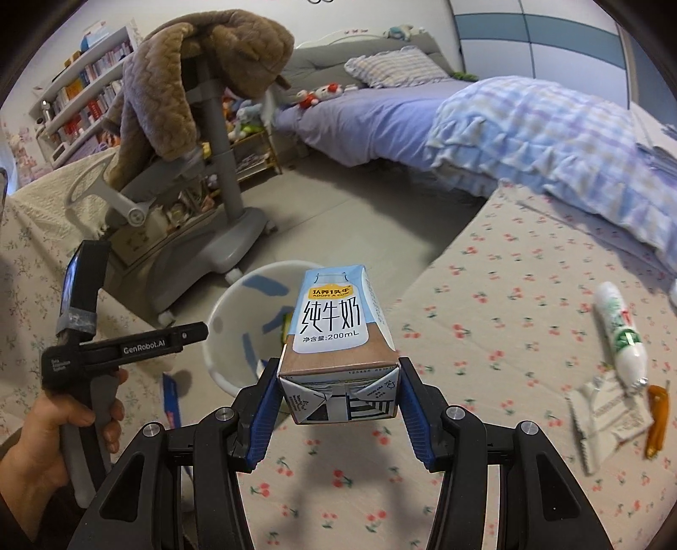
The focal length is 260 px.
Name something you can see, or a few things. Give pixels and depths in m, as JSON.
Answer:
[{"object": "flowered tabletop", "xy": [499, 338], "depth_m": 0.197}]

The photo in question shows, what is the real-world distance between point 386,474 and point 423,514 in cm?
4.3

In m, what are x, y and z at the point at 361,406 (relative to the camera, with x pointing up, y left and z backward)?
(-0.044, -0.008, -0.099)

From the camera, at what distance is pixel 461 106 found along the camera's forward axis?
1.200ft

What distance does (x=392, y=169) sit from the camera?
3.587 ft

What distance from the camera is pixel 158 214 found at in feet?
4.148

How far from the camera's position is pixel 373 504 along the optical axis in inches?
5.49

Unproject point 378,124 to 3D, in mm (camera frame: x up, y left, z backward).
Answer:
(542, -118, -682)

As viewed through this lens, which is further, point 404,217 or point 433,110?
point 404,217

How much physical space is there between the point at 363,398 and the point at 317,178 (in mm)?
1397

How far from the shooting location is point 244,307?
1.153 feet

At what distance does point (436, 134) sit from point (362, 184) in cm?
70.8

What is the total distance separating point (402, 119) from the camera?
0.597m

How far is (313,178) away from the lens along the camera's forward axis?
4.305 ft

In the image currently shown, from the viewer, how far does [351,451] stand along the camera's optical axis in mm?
170

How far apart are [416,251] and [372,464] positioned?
67.1 centimetres

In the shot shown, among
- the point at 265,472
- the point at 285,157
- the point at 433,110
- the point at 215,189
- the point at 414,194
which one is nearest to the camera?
the point at 265,472

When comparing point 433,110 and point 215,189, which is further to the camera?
point 215,189
